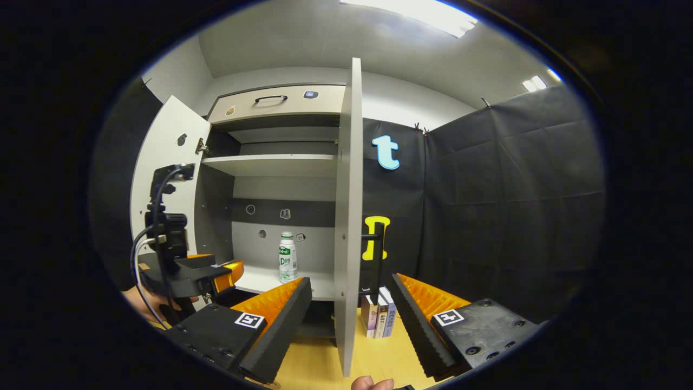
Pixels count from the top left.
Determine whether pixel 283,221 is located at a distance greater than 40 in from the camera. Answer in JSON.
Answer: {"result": false}
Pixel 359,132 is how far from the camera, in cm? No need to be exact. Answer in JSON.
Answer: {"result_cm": 20}
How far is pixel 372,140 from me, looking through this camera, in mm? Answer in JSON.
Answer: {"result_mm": 1177}
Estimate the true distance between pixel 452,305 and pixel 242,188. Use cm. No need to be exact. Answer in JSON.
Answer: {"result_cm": 86}
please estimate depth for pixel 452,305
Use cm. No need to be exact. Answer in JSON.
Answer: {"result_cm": 7}
